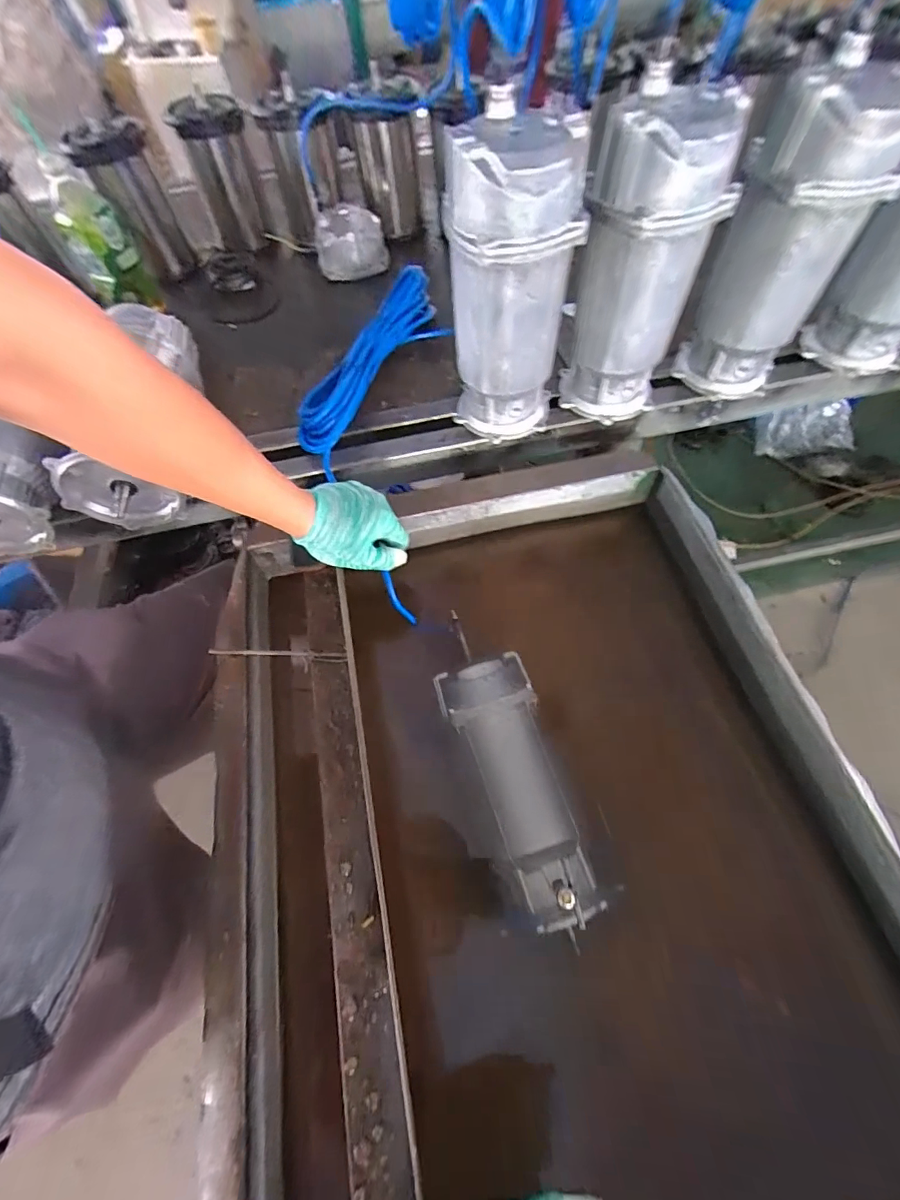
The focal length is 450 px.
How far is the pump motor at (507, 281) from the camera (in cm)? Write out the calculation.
Opposite edges: (511, 78), (502, 439)
Physical size ≈ 42.1 cm
Apparent size = sqrt((511 - 502)^2 + (439 - 78)^2) = 361 px
Depth = focal length * physical size / apparent size = 450 * 42.1 / 361 = 52.5 cm
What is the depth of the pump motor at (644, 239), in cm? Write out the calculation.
Opposite edges: (671, 61), (580, 414)
Physical size ≈ 42.7 cm
Apparent size = sqrt((671 - 580)^2 + (414 - 61)^2) = 365 px
Depth = focal length * physical size / apparent size = 450 * 42.7 / 365 = 52.6 cm
